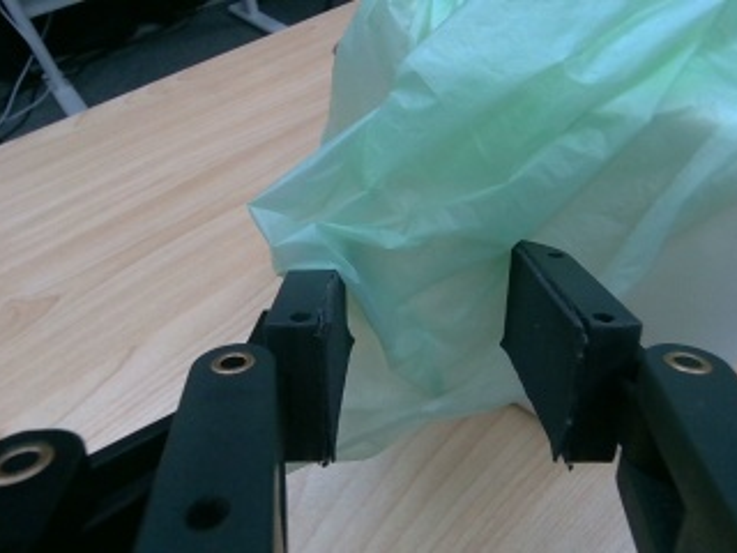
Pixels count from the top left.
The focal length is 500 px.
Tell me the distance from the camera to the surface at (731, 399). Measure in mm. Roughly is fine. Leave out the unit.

62

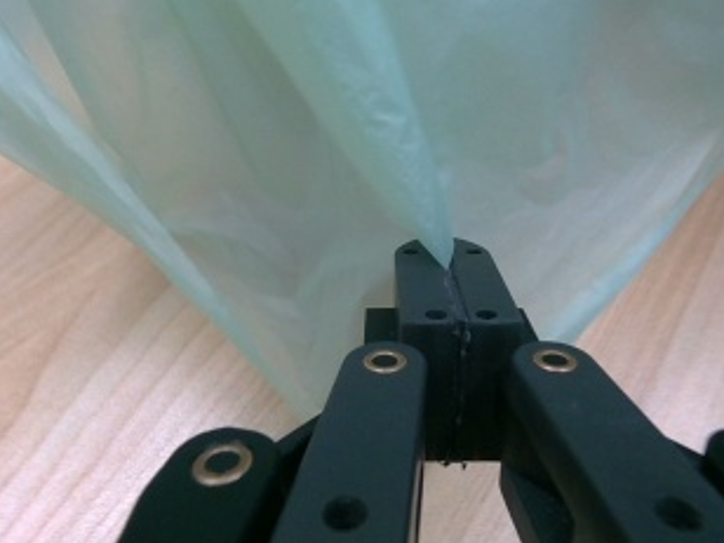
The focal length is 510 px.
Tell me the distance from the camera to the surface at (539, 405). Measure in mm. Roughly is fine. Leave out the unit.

65

